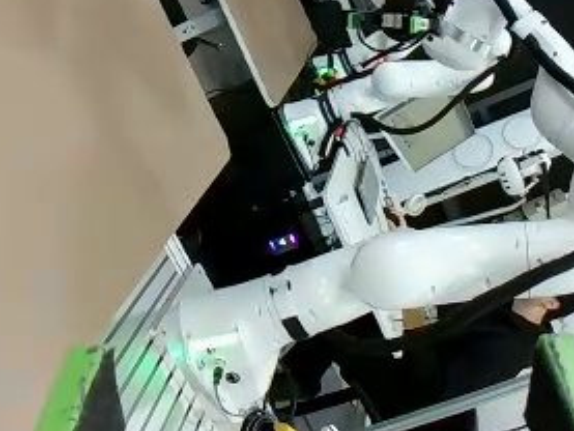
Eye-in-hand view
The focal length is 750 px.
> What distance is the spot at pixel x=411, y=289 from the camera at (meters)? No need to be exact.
1.04m
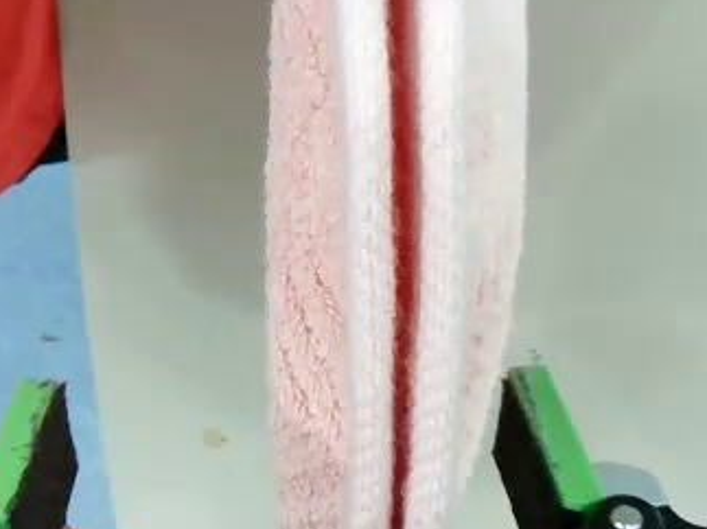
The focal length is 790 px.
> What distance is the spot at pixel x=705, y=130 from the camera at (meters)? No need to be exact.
0.46m
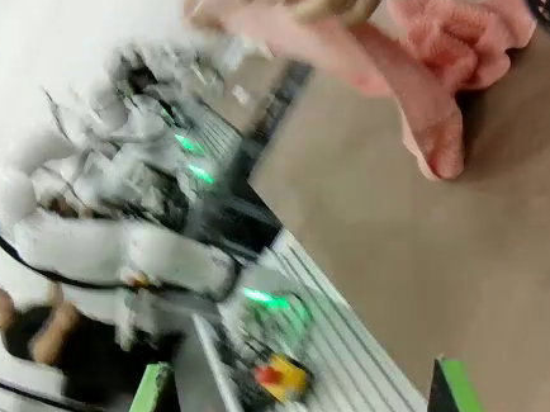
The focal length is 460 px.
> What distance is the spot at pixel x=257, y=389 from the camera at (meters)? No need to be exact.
1.01m
